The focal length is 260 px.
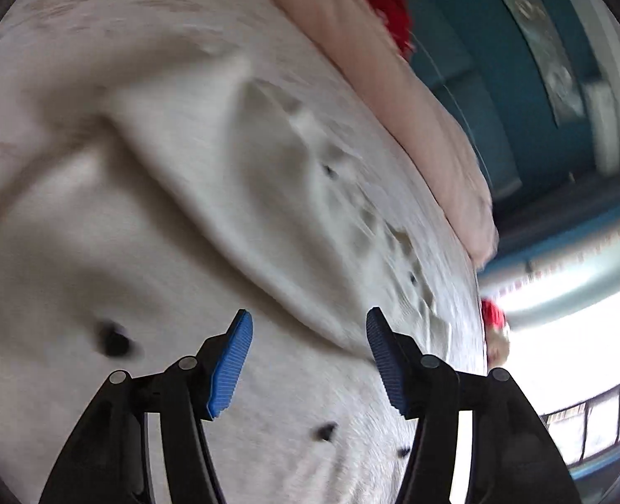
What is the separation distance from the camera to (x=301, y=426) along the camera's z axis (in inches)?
6.05

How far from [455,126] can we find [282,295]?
130.8 cm

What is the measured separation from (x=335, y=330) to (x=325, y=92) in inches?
19.36

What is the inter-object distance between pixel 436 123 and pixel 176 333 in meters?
1.050

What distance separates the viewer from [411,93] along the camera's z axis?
2.193 feet

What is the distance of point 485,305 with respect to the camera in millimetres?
1703

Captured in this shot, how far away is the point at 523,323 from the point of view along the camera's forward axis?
1.884m

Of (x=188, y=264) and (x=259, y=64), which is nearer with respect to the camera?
(x=188, y=264)

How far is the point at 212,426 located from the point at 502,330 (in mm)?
2178

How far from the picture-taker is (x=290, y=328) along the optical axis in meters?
0.183

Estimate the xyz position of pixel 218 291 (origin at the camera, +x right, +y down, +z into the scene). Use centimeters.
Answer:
(-5.8, 2.5, 15.4)

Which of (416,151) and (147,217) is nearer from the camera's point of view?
(147,217)

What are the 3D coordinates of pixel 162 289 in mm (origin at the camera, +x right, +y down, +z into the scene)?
(-84, 21, 128)

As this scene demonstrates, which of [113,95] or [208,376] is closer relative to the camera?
[208,376]

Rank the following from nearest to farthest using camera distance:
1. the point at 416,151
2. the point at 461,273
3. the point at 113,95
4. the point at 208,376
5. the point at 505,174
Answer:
the point at 208,376, the point at 113,95, the point at 416,151, the point at 461,273, the point at 505,174

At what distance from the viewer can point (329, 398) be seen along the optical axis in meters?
0.183

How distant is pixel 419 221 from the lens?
664mm

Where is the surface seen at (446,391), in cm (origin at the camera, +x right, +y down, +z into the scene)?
(4.0, 4.1, 6.0)

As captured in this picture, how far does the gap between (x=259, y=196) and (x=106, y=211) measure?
0.393 feet

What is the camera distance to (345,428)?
0.182 m

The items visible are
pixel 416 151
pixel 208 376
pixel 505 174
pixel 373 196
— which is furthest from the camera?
pixel 505 174

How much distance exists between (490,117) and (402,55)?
0.923 meters

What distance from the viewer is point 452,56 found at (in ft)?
3.362
